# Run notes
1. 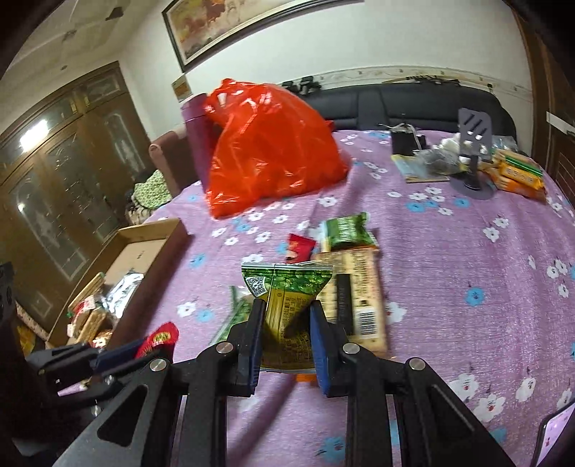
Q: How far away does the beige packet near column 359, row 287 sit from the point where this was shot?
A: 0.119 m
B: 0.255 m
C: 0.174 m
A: C
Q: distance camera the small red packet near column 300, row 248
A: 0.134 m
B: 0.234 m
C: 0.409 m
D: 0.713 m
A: B
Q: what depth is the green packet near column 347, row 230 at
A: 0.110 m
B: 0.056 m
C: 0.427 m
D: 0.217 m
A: D
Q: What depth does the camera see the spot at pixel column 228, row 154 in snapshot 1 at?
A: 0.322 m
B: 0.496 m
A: A
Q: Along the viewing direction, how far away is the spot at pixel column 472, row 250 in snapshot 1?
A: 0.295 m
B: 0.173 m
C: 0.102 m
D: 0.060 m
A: B
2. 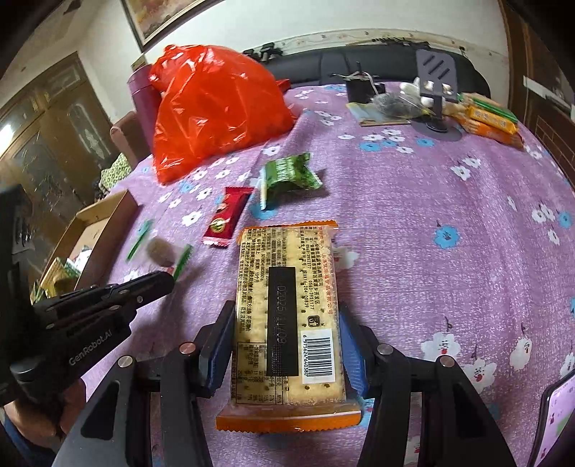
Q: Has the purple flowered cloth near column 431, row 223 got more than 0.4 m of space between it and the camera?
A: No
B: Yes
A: A
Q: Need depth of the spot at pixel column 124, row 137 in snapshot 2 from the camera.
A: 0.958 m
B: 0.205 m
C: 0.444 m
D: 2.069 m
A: A
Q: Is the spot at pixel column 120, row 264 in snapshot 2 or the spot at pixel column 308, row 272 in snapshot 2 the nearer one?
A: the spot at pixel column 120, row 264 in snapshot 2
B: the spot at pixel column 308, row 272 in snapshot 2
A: B
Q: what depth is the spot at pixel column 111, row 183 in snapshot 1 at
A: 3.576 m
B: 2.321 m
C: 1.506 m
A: B
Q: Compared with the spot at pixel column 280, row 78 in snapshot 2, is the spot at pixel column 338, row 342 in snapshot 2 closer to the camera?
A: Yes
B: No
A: A
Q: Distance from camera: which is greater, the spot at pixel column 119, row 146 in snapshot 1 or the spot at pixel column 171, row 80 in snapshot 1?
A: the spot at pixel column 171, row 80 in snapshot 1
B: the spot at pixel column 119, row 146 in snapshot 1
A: B
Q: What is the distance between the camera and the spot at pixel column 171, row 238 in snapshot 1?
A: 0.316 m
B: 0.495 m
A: A
